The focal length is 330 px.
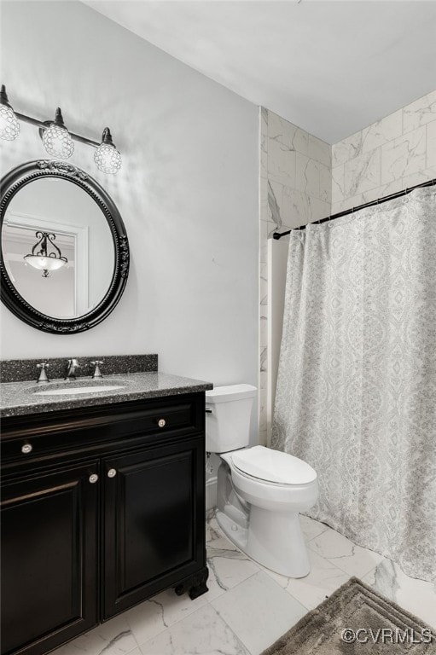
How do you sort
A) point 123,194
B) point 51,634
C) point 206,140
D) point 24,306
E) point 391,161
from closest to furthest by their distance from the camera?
point 51,634, point 24,306, point 123,194, point 206,140, point 391,161

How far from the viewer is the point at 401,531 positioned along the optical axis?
1.63 metres

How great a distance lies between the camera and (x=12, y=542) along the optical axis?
3.20ft

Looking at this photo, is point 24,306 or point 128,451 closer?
point 128,451

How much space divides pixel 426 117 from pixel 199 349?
7.14ft

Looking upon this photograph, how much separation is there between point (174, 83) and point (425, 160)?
171 centimetres

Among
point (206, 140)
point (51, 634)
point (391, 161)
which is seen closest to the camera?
point (51, 634)

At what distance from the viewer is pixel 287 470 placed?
5.32 feet

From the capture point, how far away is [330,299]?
6.71ft

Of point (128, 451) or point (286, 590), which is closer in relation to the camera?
point (128, 451)

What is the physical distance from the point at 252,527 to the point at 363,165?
8.74 ft

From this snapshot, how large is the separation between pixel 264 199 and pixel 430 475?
1912 mm

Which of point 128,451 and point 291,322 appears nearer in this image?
point 128,451

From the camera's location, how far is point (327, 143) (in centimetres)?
281

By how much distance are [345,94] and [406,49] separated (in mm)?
403

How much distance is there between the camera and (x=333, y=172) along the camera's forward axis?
283 cm

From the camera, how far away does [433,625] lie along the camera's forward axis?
1.28 metres

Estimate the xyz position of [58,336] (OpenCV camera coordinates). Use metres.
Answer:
(-0.73, 0.04, 1.52)

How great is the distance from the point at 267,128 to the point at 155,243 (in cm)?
129

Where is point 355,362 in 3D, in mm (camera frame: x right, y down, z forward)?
(783, 197, 1888)

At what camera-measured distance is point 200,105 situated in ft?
6.67

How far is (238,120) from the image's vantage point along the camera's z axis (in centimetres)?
221

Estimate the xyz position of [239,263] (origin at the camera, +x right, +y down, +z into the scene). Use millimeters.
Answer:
(143, -425, 2213)
